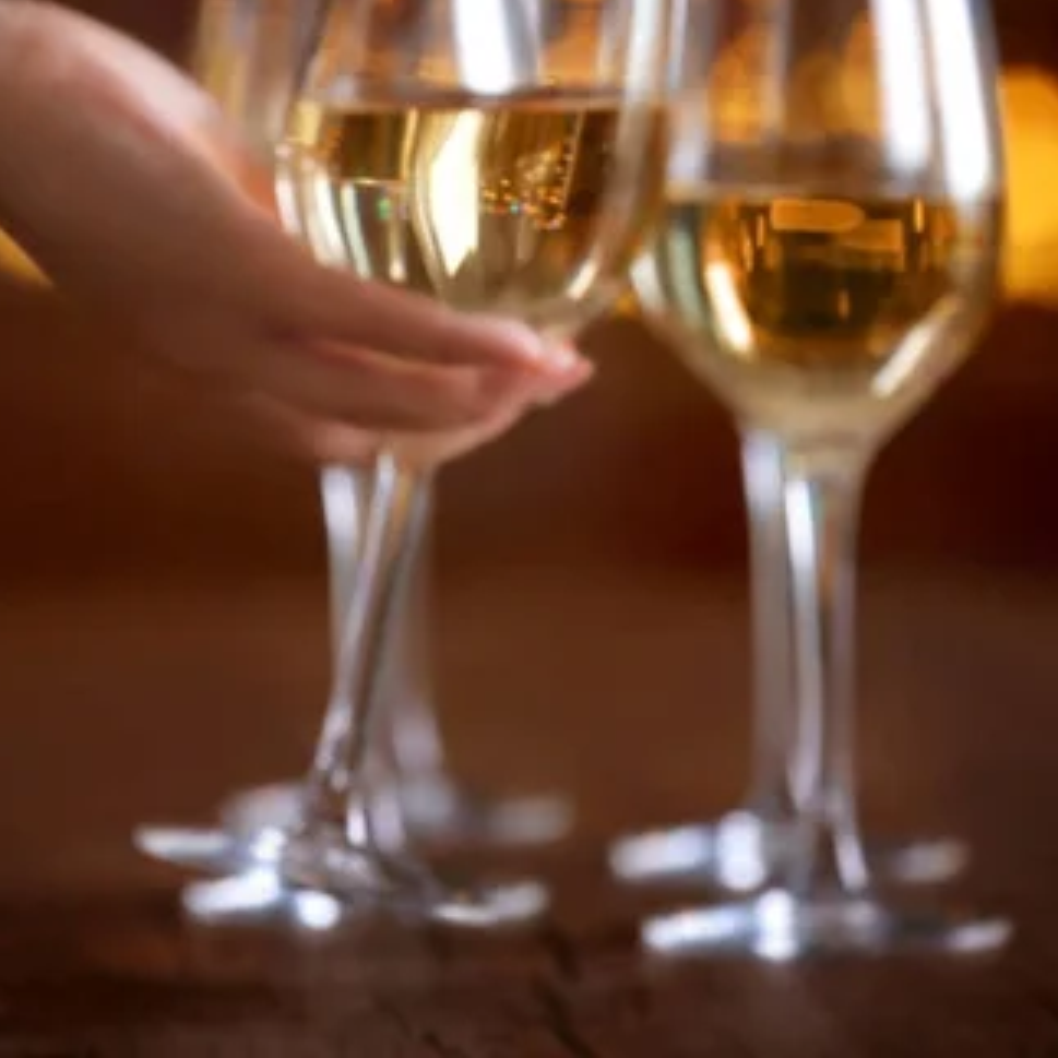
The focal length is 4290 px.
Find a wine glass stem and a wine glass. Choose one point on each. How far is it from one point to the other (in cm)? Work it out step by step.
Wine glass stem: at (827, 663), depth ≈ 84.5 cm
Wine glass: at (466, 207), depth ≈ 77.9 cm
Offset across the image ≈ 11.2 cm
Depth offset = 84.5 - 77.9 = 6.6 cm
Distance = √(offset across the image² + depth offset²) = √(11.2² + 6.6²) = 13.0 cm
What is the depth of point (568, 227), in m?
0.786
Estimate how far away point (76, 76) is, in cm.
81.1
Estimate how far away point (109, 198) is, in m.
0.809
